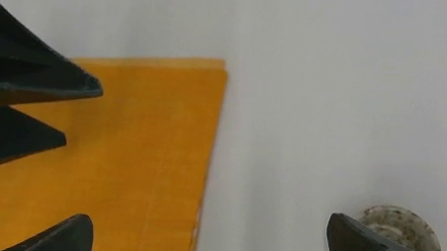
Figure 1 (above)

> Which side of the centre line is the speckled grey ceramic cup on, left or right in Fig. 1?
Right.
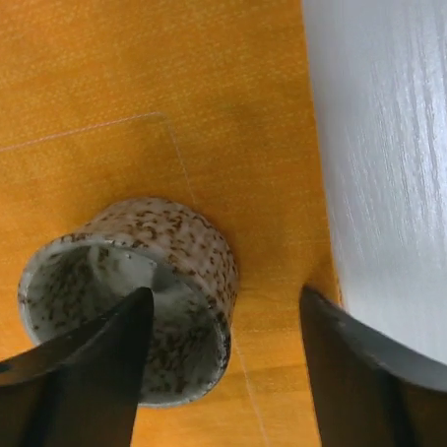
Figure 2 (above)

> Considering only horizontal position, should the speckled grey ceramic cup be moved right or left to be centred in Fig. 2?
Right.
